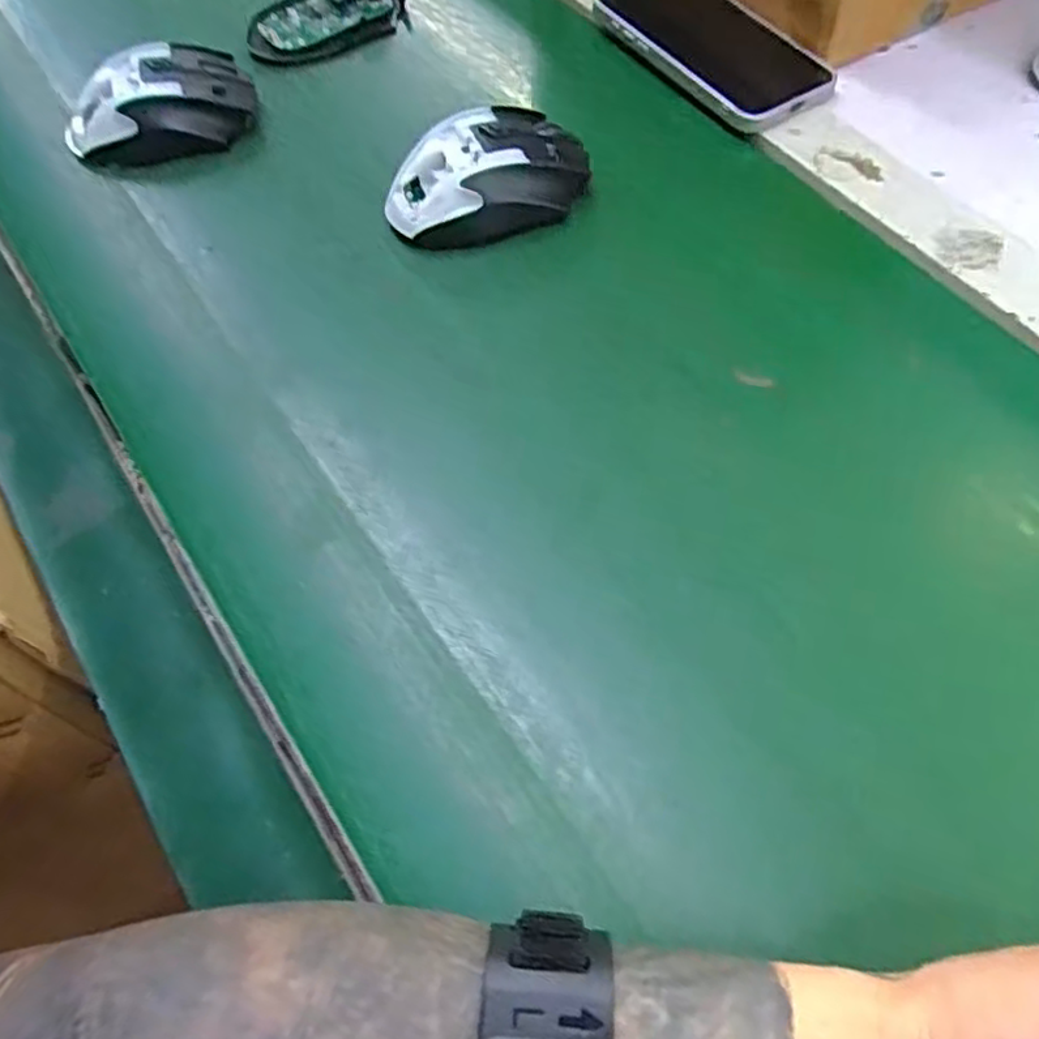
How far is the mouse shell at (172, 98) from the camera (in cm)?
48.8
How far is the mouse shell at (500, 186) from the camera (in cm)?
45.2
